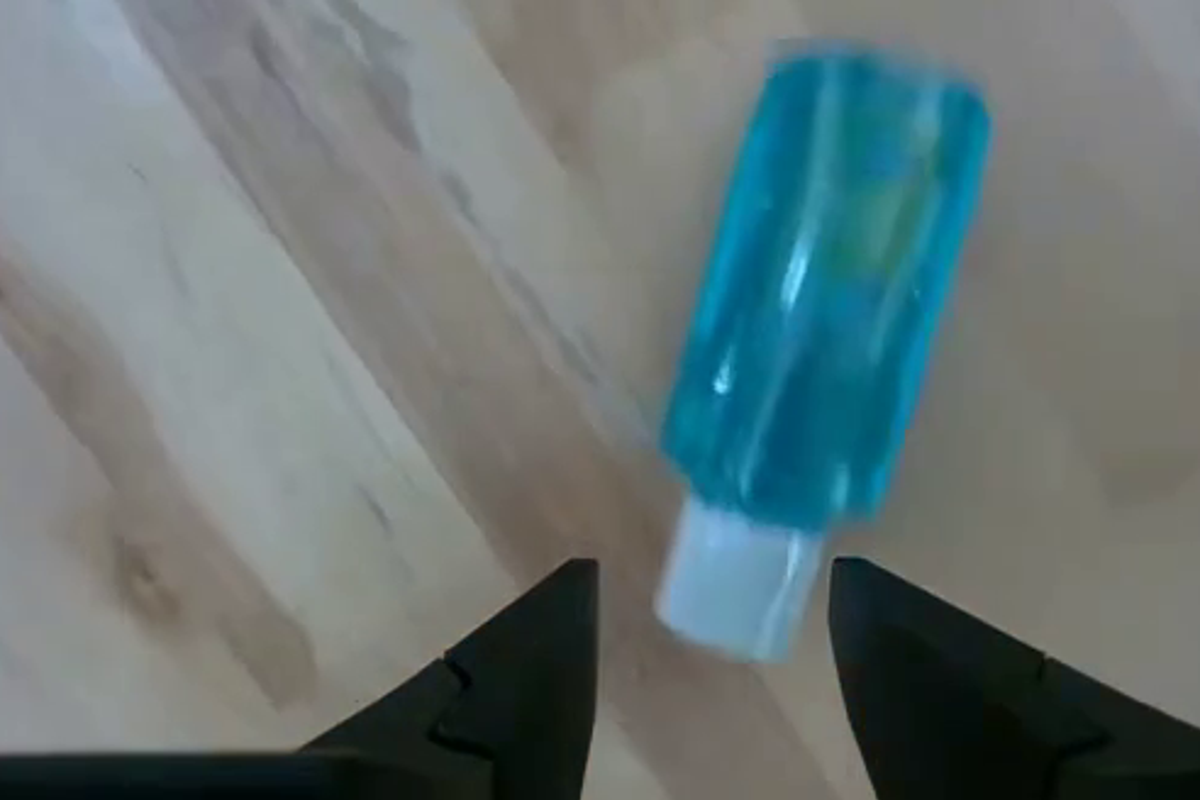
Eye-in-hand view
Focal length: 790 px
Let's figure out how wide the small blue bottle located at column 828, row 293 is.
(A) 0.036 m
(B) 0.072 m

(A)

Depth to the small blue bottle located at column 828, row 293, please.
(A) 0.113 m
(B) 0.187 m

(A)

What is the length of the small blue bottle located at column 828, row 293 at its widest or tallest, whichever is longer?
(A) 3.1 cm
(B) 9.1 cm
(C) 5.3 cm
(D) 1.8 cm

(B)

